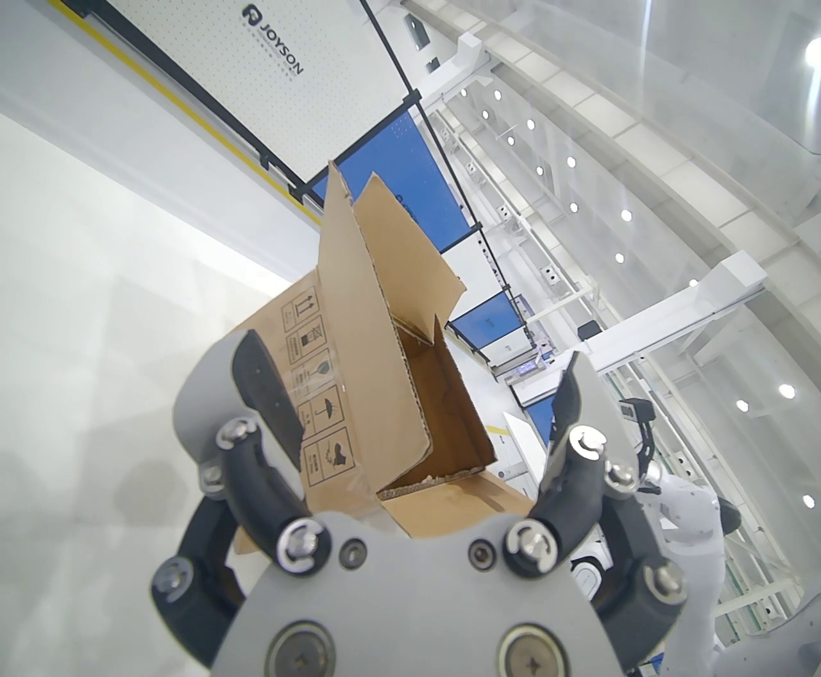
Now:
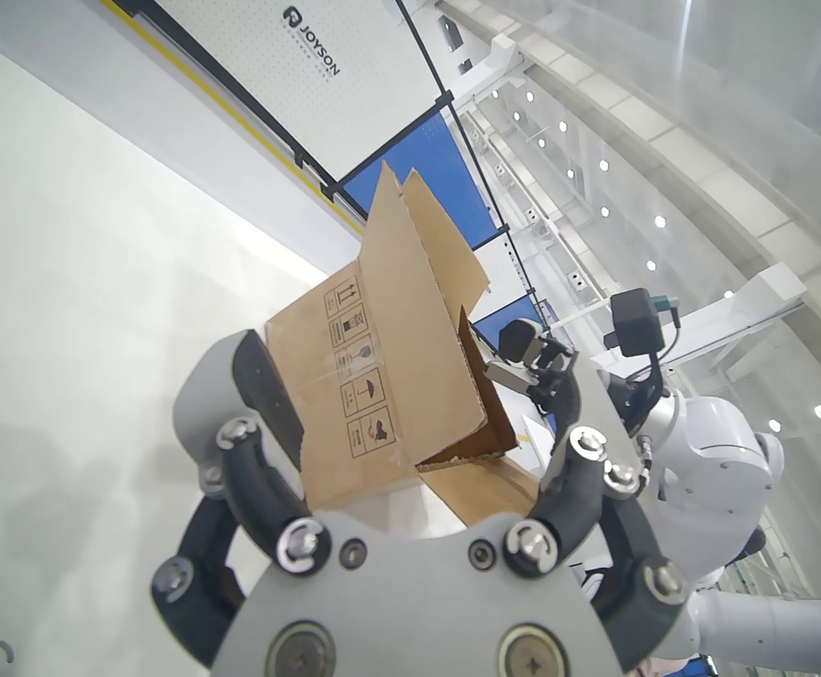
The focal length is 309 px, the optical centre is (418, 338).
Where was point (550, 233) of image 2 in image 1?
[522, 229]
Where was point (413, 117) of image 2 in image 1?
[381, 116]
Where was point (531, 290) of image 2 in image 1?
[506, 286]
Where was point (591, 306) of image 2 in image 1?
[565, 300]
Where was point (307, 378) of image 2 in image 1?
hidden
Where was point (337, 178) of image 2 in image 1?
[306, 179]
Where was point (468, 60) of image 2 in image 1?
[435, 59]
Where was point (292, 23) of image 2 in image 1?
[252, 21]
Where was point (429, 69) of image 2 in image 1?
[395, 68]
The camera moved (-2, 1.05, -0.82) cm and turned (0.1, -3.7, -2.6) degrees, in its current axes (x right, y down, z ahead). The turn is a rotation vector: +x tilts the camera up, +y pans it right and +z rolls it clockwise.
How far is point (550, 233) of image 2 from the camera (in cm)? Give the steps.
Match in image 1: (522, 229)
Lens distortion: small
Corrected for the turn = (522, 229) rotated by (-0.1, 3.7, 2.6) degrees = (550, 232)
Parallax in y = 232 - 233 = -1 px, too small to triangulate
Depth ≈ 674.8 cm
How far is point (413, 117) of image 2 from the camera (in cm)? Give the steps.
Match in image 1: (381, 116)
Lens distortion: small
Corrected for the turn = (381, 116) rotated by (-0.1, 3.7, 2.6) degrees = (411, 117)
Parallax in x = 411 - 413 = -2 px, too small to triangulate
Depth ≈ 214.8 cm
